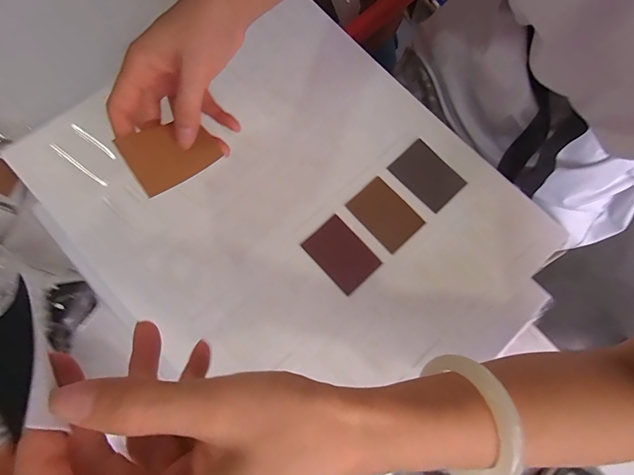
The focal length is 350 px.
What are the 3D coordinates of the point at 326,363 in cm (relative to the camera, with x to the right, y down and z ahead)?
(0.9, 11.3, 31.5)

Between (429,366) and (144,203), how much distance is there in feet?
0.95

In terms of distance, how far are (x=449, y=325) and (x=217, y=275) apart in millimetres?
220

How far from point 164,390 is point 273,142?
0.29 meters

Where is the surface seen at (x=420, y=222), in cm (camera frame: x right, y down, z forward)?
(10.2, -1.5, 34.6)

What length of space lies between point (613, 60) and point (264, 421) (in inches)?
12.16

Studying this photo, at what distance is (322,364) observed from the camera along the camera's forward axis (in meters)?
0.32

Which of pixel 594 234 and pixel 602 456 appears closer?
pixel 602 456

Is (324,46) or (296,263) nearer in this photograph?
(296,263)

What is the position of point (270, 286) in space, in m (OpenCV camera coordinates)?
(-0.044, 0.046, 0.332)

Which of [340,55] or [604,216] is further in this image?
[604,216]

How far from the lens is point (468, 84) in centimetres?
39.1

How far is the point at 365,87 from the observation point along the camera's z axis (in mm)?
378

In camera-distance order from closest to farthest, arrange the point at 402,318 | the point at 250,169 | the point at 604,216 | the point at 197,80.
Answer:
the point at 197,80 < the point at 402,318 < the point at 250,169 < the point at 604,216

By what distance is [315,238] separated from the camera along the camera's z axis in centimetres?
34.3

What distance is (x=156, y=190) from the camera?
0.857 feet

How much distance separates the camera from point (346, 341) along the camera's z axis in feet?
1.05

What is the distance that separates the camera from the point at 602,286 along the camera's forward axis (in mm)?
1193

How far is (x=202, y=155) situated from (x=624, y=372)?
1.067 ft

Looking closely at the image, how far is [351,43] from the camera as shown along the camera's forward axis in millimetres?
379

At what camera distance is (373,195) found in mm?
348

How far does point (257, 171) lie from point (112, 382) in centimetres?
26.4

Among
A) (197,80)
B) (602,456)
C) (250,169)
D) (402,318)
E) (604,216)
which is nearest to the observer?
(602,456)
